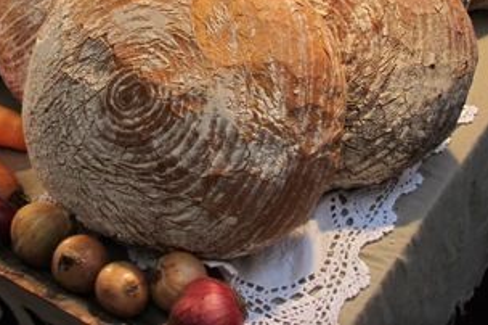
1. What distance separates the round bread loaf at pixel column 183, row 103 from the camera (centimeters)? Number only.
113.5
